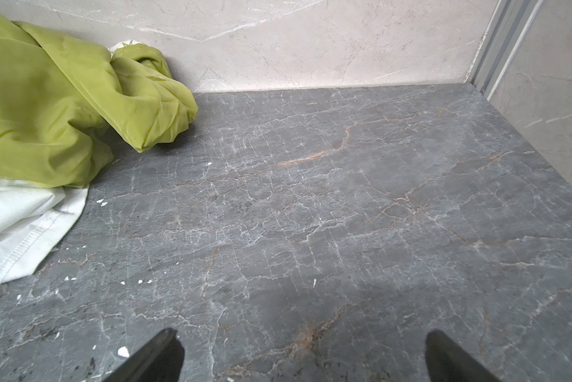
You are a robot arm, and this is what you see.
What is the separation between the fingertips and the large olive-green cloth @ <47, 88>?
31.2 centimeters.
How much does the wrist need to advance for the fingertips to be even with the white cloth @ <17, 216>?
12.1 centimeters.
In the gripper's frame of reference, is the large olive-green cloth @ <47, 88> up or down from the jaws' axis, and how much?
Up by 6.7 centimeters.
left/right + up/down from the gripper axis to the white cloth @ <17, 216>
Left by 23.8 centimeters and down by 2.1 centimeters.
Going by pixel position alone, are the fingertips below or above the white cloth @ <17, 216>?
Below.
